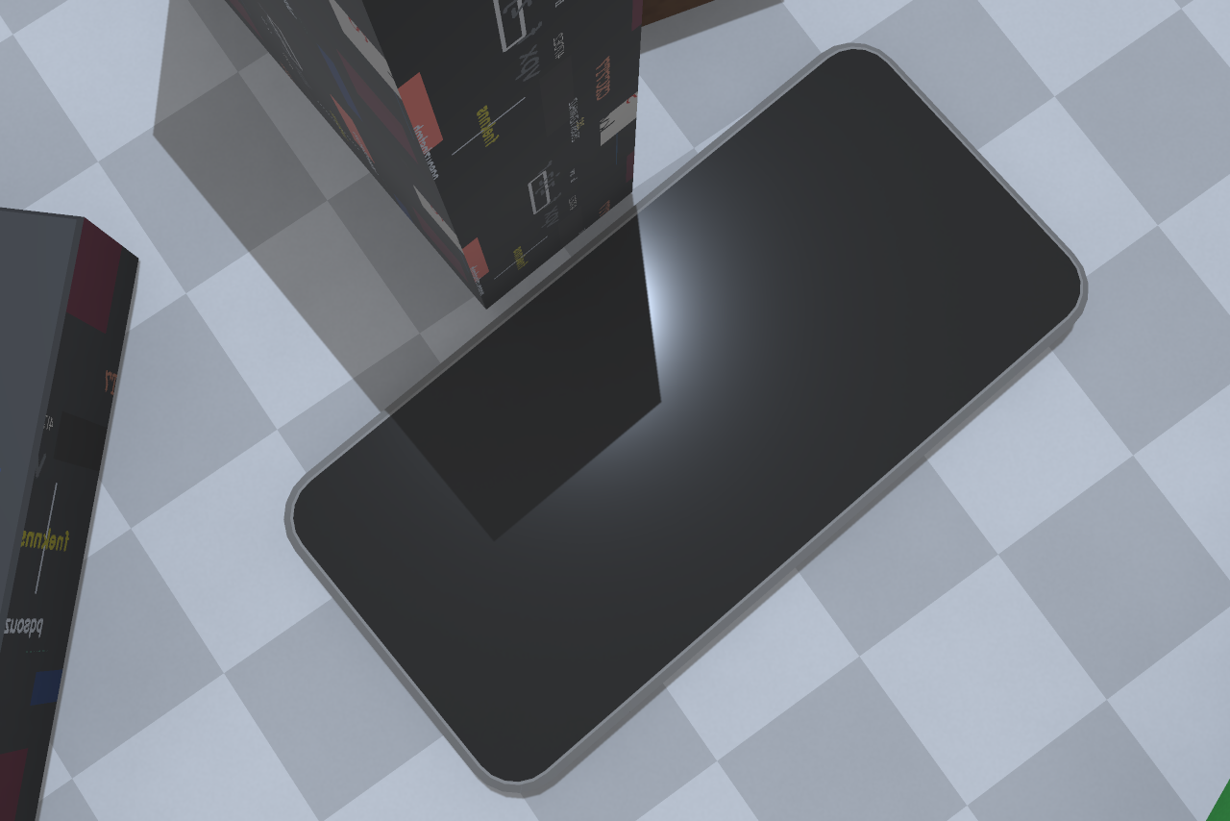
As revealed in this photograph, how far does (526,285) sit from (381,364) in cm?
3.0

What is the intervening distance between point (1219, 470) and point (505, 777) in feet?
0.457

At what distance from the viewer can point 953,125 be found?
233 mm

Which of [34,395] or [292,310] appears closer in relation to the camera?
[34,395]

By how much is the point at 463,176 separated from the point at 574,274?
0.192 feet

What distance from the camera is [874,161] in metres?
0.230

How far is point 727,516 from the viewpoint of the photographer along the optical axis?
220 mm

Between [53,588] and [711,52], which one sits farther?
[711,52]

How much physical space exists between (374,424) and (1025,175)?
130 mm

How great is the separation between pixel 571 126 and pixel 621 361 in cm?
5.3

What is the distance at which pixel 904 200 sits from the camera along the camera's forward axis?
0.229 meters

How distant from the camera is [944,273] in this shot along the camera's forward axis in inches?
8.93

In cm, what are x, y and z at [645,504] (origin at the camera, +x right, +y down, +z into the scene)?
(0.5, 1.6, 22.0)

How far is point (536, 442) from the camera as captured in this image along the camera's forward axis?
0.727 feet

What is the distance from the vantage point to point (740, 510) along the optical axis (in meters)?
0.220

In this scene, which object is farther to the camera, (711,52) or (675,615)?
(711,52)

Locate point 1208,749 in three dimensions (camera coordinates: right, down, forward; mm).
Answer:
(104, 60, 222)

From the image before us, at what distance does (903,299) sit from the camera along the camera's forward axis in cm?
22.6

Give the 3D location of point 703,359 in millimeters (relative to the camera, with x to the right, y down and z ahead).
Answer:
(16, -9, 224)

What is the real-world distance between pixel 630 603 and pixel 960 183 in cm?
9.7

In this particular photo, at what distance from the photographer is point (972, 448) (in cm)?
23.0
